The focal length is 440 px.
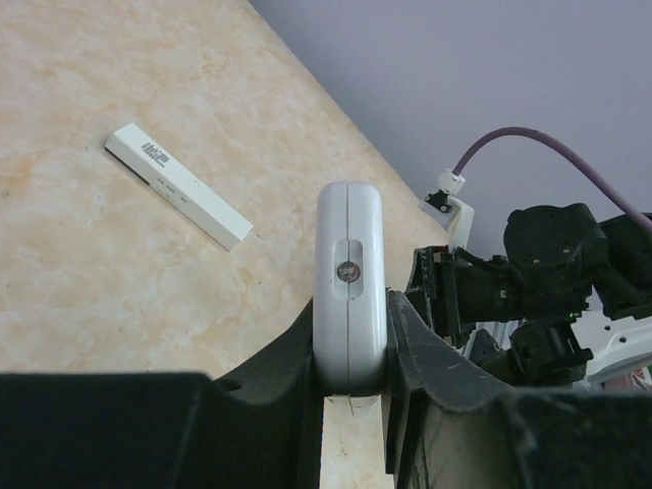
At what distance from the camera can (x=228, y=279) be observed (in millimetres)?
438

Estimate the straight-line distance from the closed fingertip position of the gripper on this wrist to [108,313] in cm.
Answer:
27.2

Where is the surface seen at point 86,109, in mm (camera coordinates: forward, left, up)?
(442, 232, 131)

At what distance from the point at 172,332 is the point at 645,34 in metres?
0.720

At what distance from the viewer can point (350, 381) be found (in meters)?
0.100

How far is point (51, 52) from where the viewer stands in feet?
1.484

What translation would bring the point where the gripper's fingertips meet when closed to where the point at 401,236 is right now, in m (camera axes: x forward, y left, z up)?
(0.536, -0.108, 0.031)

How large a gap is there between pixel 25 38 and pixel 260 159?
0.257 m

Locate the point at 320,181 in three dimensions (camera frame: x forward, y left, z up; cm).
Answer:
(62.7, 0.7, 8.9)

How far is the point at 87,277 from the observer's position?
1.166 feet

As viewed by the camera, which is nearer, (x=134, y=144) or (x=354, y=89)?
(x=134, y=144)

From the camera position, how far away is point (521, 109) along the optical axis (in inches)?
27.62

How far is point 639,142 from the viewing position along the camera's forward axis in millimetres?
641

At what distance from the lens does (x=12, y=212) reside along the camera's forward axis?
1.142 ft

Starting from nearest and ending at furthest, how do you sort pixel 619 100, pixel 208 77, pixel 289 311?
1. pixel 289 311
2. pixel 208 77
3. pixel 619 100

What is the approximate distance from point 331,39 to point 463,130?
292mm

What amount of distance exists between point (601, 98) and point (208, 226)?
2.004 feet

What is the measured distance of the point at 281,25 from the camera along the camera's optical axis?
83.3 cm

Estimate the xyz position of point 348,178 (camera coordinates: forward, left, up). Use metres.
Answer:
(0.680, -0.036, 0.101)

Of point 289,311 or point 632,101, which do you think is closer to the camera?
point 289,311

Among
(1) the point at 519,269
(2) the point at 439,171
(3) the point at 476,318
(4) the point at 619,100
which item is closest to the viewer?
(1) the point at 519,269

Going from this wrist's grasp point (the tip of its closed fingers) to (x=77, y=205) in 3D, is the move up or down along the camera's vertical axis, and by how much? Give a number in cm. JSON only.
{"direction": "up", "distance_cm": 5.2}

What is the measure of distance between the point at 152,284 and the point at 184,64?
0.327 m

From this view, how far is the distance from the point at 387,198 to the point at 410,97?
201mm

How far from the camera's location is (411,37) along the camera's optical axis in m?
0.737

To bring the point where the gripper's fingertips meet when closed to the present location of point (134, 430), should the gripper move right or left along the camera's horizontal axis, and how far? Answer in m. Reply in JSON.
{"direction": "left", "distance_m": 0.025}

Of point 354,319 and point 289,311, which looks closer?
point 354,319
